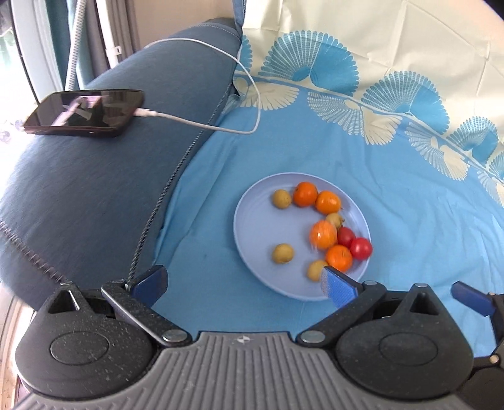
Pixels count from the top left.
- Would you say the small yellow-brown round fruit located at (282, 254) is wider than 2.3in?
- no
- When you look at this photo, can you tell me which of the two, the phone located at (84, 113) or the pale blue plate located at (261, 225), is positioned farther away from the camera that took it?
- It's the pale blue plate.
- Give the 3D distance separating the pale blue plate located at (261, 225) and the phone located at (84, 113).
- Somewhere around 10.2in.
- In three-dimensional space, how far apart are the red fruit located at (361, 248) and the small yellow-brown round fruit located at (282, 254)?
- Around 4.1in, point to point.
